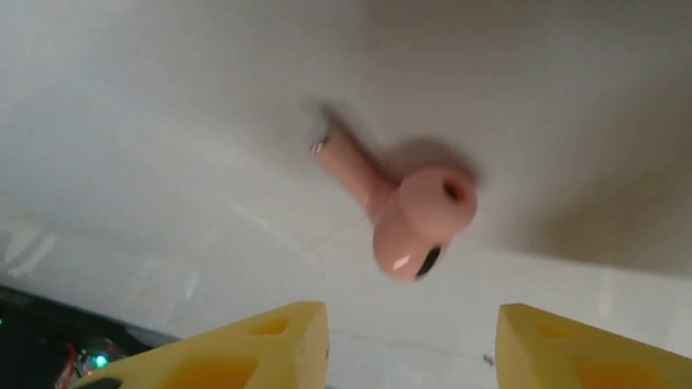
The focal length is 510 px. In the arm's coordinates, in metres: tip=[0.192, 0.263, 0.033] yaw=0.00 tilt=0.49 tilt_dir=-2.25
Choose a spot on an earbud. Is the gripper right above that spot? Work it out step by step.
Earbud: at (417, 214)
Spot straight below the gripper: (442, 240)
Offset right in the image ≈ -0.002 m
Offset up in the image ≈ 0.023 m
Image right, in the arm's axes = (cos(yaw), sin(yaw)) = (cos(0.00), sin(0.00)) = (1.000, 0.000)
Image up, in the arm's axes = (-sin(yaw), cos(yaw)) = (0.000, 1.000)
Move = offset right * image right + offset up * image up = -0.002 * (1.000, 0.000) + 0.023 * (0.000, 1.000) = (-0.002, 0.023) m
New position = tip + move = (0.192, 0.263) + (-0.002, 0.023) = (0.190, 0.286) m
Length of the move = sqrt((-0.002)^2 + 0.023^2) = 0.023 m
Lined up (within 0.02 m)? 0.023 >= 0.02, so no
